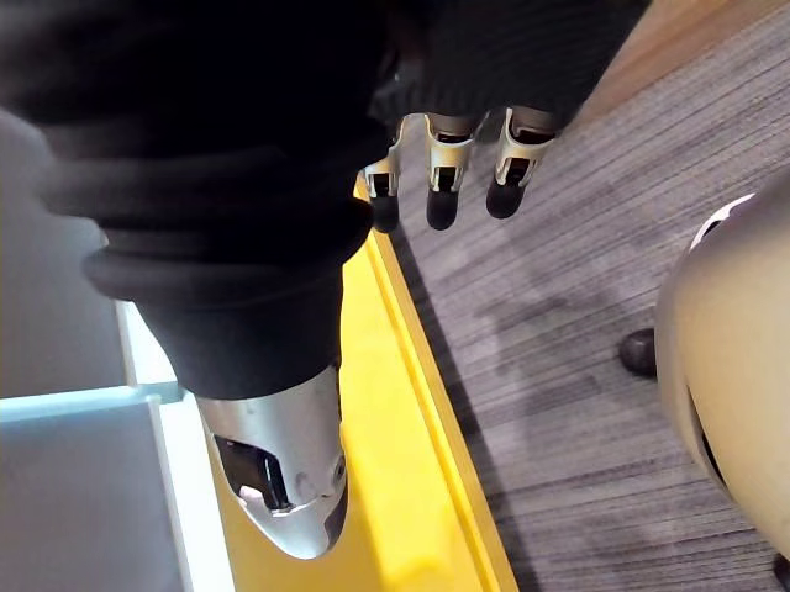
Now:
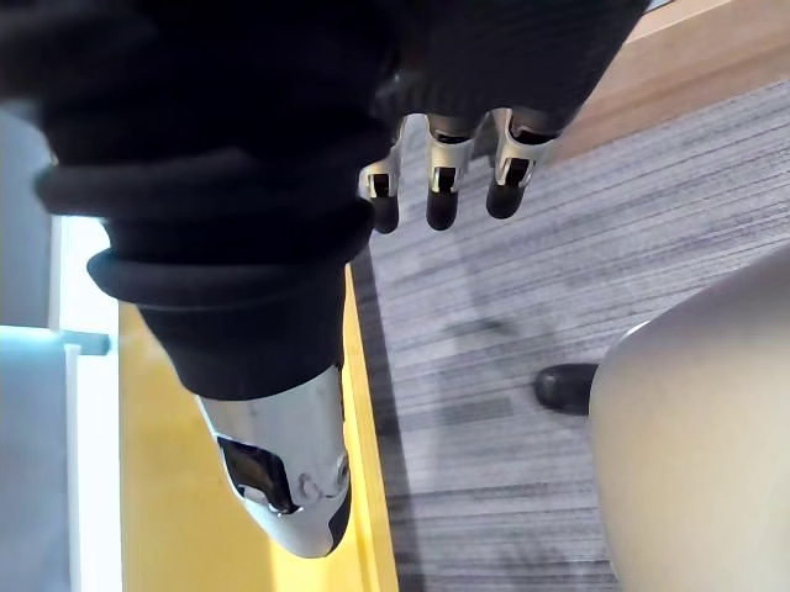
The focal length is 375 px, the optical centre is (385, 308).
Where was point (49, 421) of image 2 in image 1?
[144, 470]
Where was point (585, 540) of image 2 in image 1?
[709, 514]
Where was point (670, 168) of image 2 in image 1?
[726, 97]
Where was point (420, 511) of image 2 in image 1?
[518, 507]
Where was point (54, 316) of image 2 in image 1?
[131, 373]
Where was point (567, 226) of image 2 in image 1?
[621, 183]
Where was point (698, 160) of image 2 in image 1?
[754, 84]
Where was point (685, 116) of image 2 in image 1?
[729, 40]
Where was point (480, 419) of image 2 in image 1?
[566, 403]
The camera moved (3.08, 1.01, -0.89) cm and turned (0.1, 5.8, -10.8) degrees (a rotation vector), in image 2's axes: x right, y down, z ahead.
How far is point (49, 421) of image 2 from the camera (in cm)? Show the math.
In image 1: (144, 470)
Lens distortion: small
Corrected for the turn = (144, 470) rotated by (-0.1, -5.8, 10.8) degrees = (57, 428)
Disparity in x = 57 - 49 = 8 px, too small to triangulate
Depth by eye: about 83.8 cm
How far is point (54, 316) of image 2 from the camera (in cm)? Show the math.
In image 1: (131, 373)
Lens distortion: small
Corrected for the turn = (131, 373) rotated by (-0.1, -5.8, 10.8) degrees = (63, 322)
Disparity in x = 63 - 54 = 9 px, too small to triangulate
Depth by eye: about 89.2 cm
